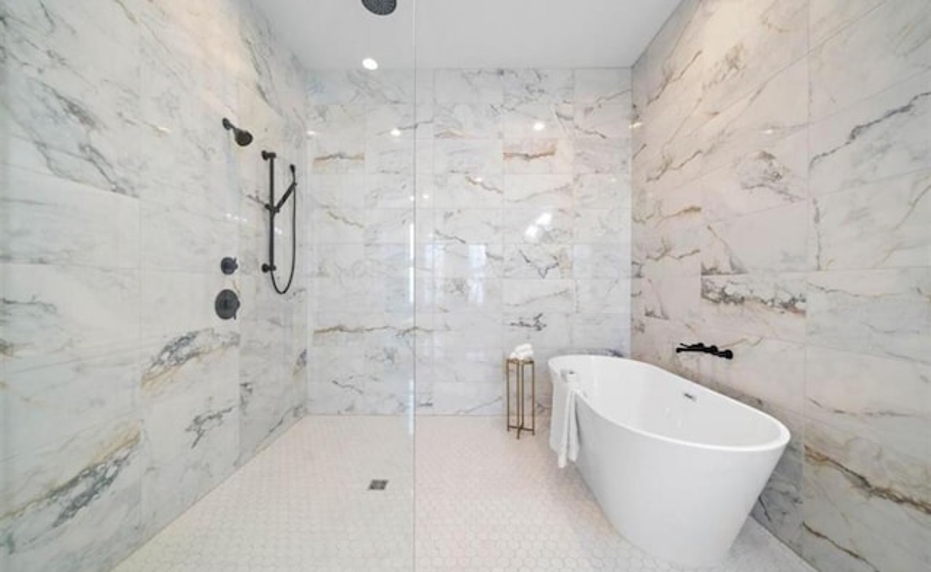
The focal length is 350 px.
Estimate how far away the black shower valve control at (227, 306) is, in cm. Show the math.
Edges: (227, 288), (227, 320)
Actual span ≈ 16.3 cm
Span in pixels = 320 − 288 = 32 px
Distance from the camera = focal length × actual span / span in pixels = 350 × 16.3 / 32 = 178.3 cm
